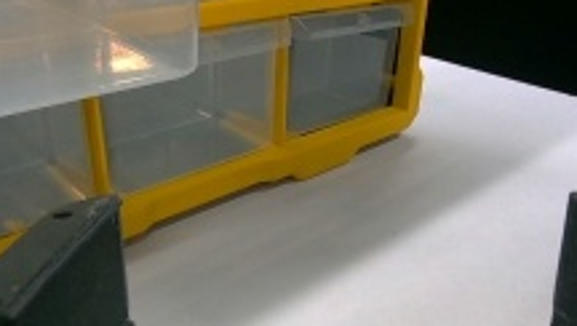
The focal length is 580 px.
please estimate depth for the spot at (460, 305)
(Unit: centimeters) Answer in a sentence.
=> Looking through the camera, the spot at (460, 305) is about 27.8 cm away.
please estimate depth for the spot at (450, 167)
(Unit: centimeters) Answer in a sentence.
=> Looking through the camera, the spot at (450, 167) is about 41.9 cm away.
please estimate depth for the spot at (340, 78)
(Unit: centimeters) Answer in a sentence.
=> Looking through the camera, the spot at (340, 78) is about 40.3 cm away.
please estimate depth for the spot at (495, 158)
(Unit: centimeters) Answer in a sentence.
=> Looking through the camera, the spot at (495, 158) is about 43.5 cm away.
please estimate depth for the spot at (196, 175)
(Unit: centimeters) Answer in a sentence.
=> Looking through the camera, the spot at (196, 175) is about 33.6 cm away.
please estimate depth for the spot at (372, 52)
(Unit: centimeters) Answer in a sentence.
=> Looking through the camera, the spot at (372, 52) is about 41.7 cm away.
